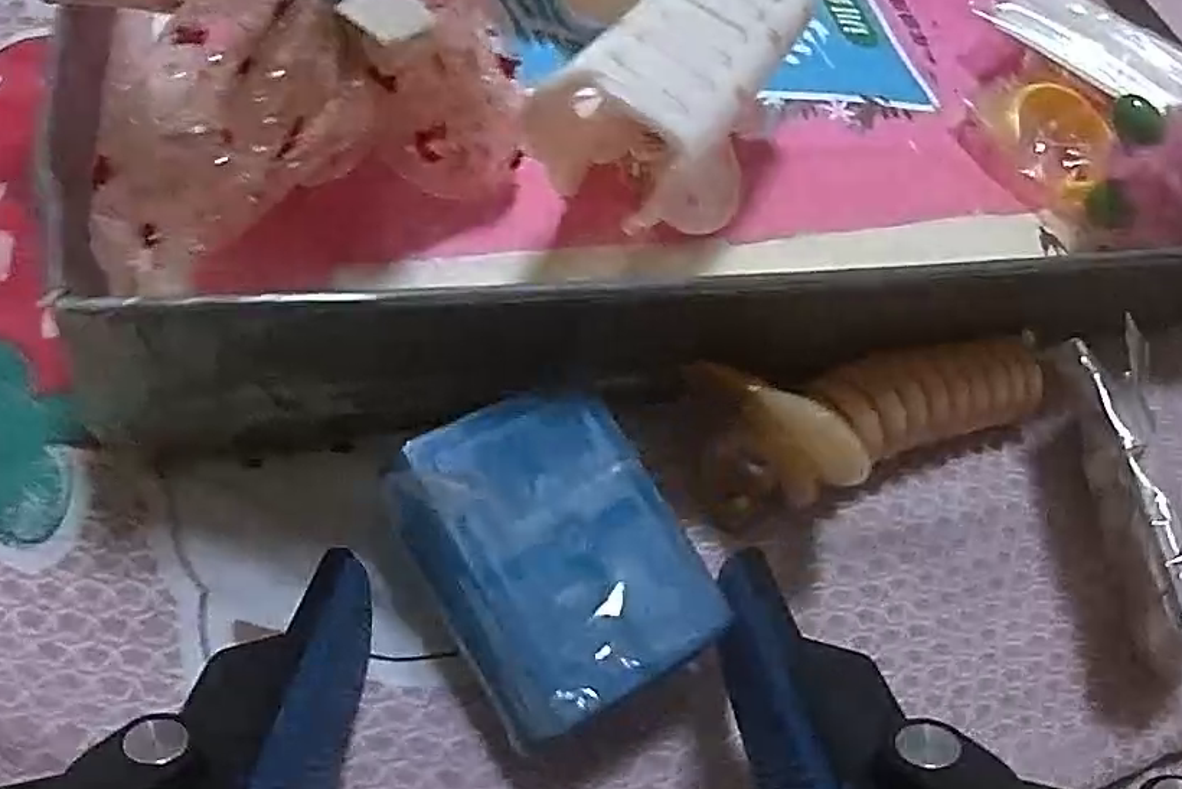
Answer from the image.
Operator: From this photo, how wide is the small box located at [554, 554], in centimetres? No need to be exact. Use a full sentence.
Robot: The small box located at [554, 554] is approximately 3 centimetres in width.
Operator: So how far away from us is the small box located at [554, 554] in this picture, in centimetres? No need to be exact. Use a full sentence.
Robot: The small box located at [554, 554] has a depth from the camera of 11 centimetres.
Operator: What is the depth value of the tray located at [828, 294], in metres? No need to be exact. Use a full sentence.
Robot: The distance between the lens and the tray located at [828, 294] is 0.12 metres.
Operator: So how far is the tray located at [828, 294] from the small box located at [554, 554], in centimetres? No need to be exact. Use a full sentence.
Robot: The distance from the tray located at [828, 294] to the small box located at [554, 554] is 5 centimetres.
